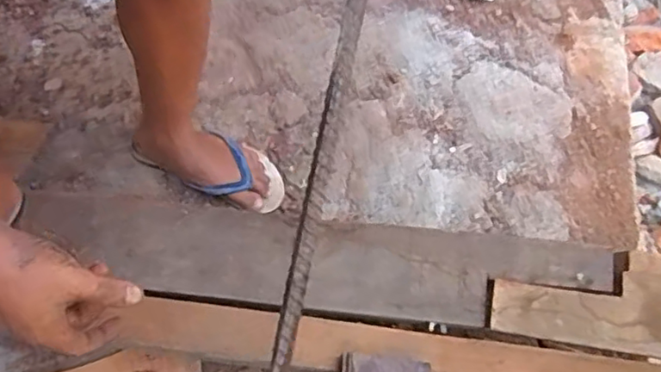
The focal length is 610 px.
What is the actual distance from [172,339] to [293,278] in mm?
294

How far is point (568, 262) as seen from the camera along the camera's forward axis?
78.6cm

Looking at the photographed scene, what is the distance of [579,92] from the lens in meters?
1.213

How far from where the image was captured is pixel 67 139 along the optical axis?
3.559 feet

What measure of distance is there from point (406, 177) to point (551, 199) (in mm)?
251

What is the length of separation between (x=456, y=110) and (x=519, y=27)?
0.290m

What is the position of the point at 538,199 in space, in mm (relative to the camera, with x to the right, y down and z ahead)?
(355, 23, 1065)

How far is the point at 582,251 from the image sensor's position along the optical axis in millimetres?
792

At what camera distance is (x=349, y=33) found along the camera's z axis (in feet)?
1.810

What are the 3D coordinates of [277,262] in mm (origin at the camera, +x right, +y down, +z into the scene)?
(-70, 99, 793)

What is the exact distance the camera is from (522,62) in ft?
3.995

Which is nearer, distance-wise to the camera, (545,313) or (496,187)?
(545,313)

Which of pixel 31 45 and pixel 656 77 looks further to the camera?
pixel 656 77

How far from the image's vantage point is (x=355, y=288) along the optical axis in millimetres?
786

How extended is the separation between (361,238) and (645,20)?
46.08 inches

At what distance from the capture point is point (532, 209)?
3.466ft

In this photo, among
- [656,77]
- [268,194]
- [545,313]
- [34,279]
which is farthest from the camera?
[656,77]

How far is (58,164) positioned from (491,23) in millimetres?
877

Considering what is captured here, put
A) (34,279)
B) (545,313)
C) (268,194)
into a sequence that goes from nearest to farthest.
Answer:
1. (34,279)
2. (545,313)
3. (268,194)

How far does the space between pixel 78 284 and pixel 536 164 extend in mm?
862

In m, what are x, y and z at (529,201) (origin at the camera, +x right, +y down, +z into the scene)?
(0.340, 0.026, 1.063)

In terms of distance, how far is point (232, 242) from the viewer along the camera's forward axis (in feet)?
2.676

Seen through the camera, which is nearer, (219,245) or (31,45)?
(219,245)
